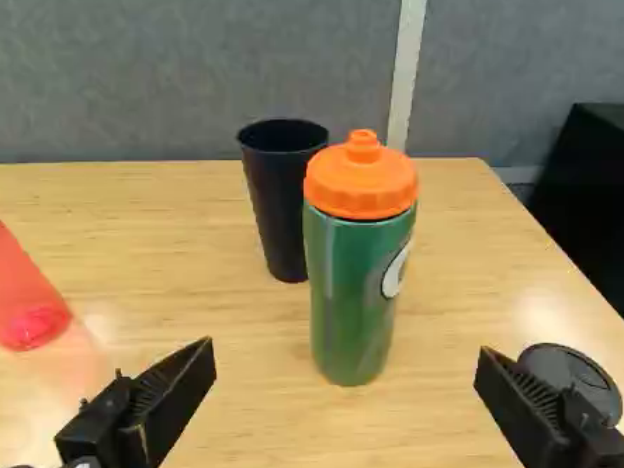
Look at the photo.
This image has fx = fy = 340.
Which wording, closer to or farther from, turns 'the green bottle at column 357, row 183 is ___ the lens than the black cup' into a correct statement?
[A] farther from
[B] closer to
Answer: [B]
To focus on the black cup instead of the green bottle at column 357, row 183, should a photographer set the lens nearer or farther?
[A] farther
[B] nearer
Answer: [A]
